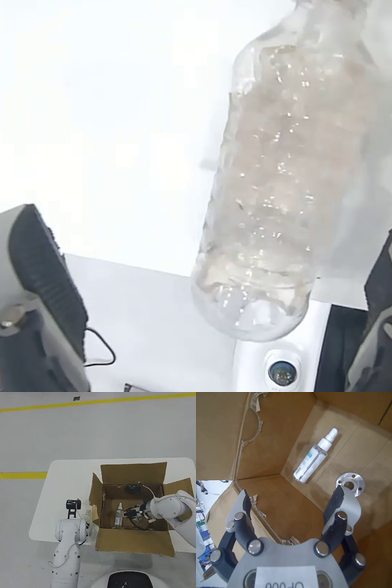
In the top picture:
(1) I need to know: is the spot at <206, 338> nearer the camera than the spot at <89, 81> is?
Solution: no
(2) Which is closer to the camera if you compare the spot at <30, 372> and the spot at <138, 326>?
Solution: the spot at <30, 372>
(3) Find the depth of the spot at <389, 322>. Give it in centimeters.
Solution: about 8.4 cm
